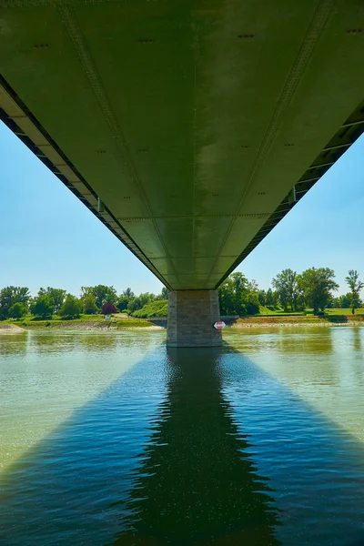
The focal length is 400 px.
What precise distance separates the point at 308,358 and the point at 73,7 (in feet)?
103

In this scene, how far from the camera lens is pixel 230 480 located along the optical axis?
30.6 ft

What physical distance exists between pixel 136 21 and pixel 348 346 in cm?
4404

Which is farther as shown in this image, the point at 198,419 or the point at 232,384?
the point at 232,384

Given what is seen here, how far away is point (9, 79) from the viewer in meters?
7.89

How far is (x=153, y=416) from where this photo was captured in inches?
619

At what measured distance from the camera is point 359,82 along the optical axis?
8.43 metres

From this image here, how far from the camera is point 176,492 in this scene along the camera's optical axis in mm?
8625

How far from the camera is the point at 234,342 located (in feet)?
181

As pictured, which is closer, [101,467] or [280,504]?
[280,504]

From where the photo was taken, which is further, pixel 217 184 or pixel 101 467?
pixel 217 184

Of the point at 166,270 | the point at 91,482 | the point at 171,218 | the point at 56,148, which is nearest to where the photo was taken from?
the point at 91,482

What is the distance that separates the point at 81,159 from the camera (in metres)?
12.2

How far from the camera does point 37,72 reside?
25.3 feet

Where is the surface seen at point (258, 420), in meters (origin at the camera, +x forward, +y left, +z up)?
(14.71, -2.86, -5.50)

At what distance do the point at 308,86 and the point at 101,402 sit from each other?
15.5 meters

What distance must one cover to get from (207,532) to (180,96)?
8.67 meters

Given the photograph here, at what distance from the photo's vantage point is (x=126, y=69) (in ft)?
25.6

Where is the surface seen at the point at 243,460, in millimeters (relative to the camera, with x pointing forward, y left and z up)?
(10570, -1641, -5020)

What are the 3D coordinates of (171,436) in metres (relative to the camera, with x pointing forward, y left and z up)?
(13.04, 0.34, -5.38)

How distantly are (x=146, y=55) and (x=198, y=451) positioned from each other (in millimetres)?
10134

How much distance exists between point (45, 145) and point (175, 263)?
65.2ft

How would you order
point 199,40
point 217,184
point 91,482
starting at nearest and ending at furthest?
point 199,40 < point 91,482 < point 217,184
